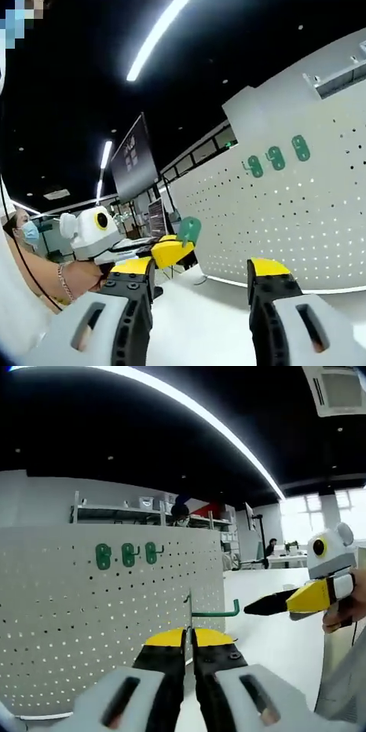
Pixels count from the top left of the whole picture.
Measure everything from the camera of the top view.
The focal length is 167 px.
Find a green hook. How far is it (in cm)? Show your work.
Pixel: (190, 229)
Edges: (178, 228), (199, 234)
Apparent span = sqrt((199 - 178)^2 + (234 - 228)^2) = 22 px
Actual span ≈ 2.5 cm
Distance from the camera = focal length * actual span / apparent span = 167 * 2.5 / 22 = 19.0 cm
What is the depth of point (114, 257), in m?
0.17
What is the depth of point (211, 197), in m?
0.44
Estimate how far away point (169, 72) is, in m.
1.97
